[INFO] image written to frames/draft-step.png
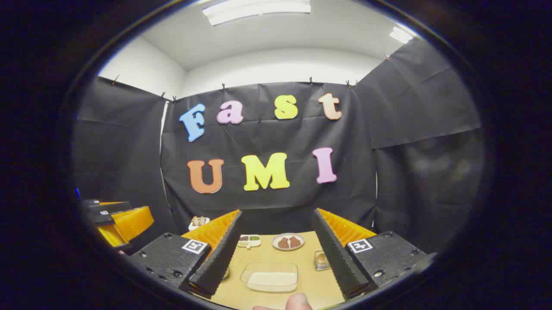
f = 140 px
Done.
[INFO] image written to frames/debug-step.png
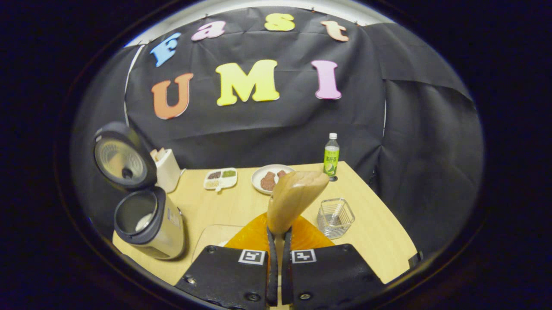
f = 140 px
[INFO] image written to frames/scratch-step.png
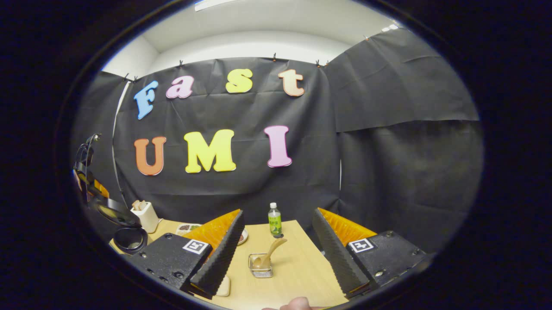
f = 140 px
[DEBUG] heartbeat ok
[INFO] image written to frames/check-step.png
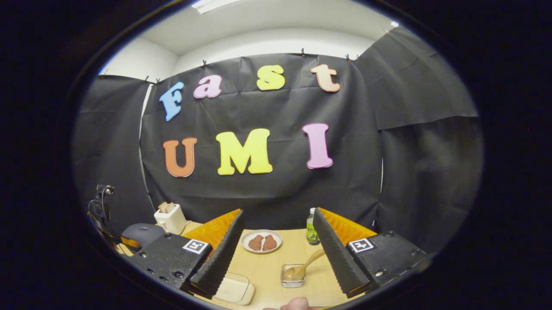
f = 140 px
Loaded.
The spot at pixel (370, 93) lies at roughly 77.4cm from the camera.
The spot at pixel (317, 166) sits 82.4cm from the camera.
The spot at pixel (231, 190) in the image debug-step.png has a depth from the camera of 53.8cm.
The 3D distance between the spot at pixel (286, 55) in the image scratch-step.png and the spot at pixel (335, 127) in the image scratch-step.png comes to 93.5cm.
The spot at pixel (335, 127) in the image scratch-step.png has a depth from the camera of 98.6cm.
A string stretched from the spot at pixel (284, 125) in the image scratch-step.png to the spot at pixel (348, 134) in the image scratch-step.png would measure 47.7cm.
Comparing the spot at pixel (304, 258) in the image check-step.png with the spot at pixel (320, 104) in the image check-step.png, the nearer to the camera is the spot at pixel (304, 258) in the image check-step.png.
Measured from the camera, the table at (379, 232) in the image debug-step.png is 27.0cm away.
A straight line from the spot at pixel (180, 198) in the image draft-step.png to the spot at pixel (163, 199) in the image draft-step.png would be 16.9cm long.
